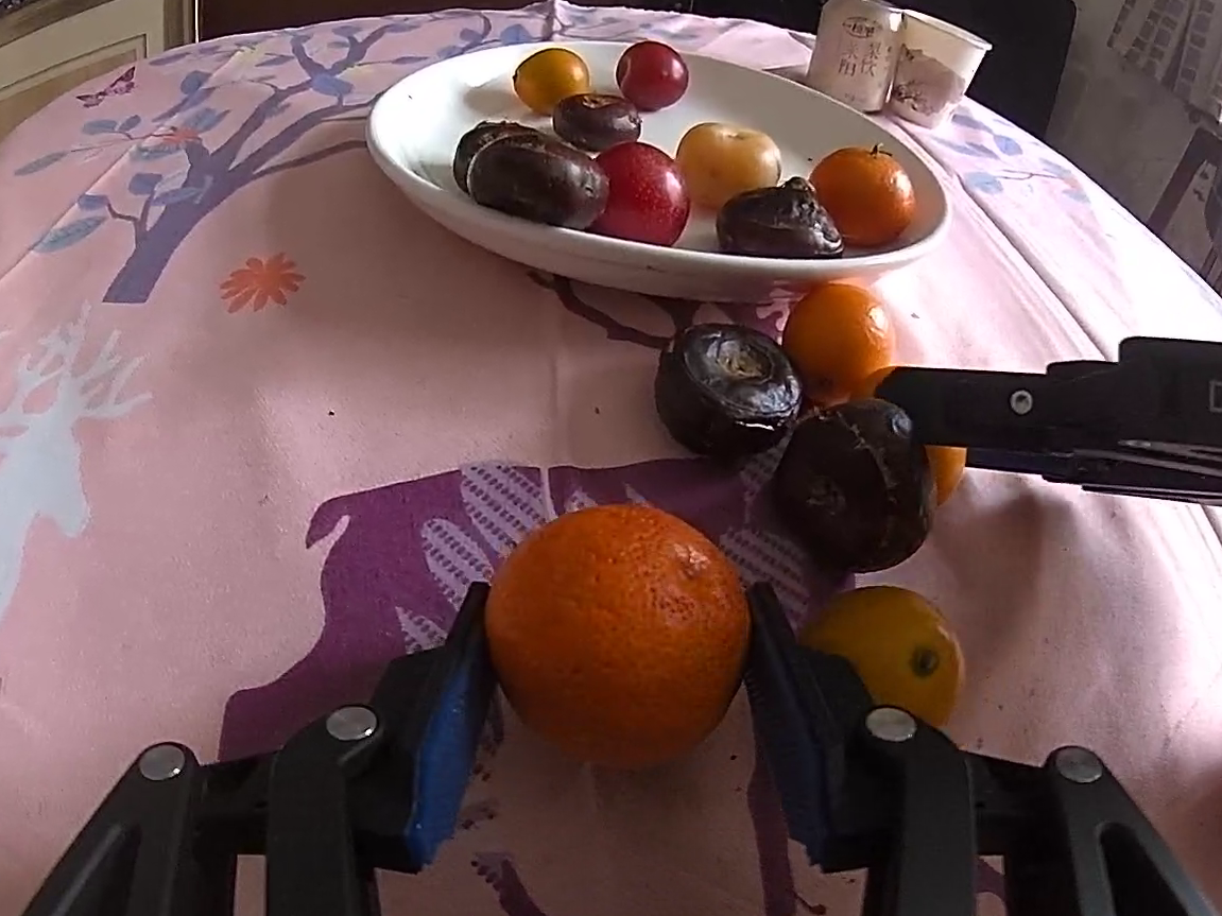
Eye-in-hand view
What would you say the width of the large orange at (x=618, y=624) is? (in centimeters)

Approx. 4.2 cm

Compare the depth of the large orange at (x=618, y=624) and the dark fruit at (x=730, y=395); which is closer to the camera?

The large orange

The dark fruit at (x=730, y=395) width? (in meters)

Approx. 0.040 m

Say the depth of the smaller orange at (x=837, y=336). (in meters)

Approx. 0.179 m

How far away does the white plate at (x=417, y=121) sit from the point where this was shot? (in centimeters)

Approx. 26.4 cm

